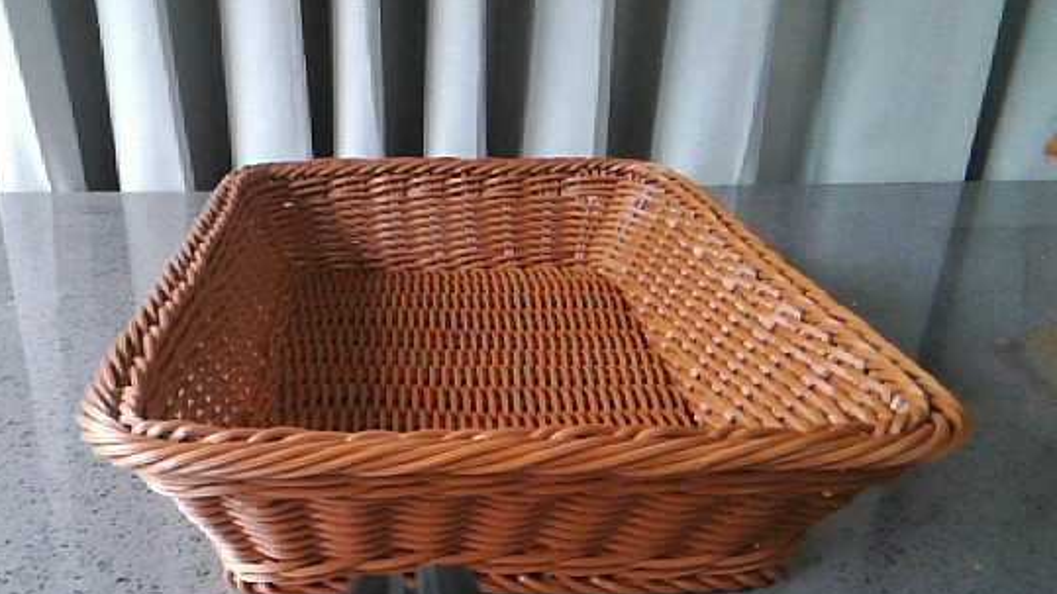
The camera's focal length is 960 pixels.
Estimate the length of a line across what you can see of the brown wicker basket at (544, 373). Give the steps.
Physical size: about 24.3 cm
Edge pixels: (94, 381), (922, 372)
Apparent size = sqrt((922 - 94)^2 + (381 - 372)^2) = 828 px
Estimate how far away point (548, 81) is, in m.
0.739
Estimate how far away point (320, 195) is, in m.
0.531
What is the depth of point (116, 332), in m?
0.491
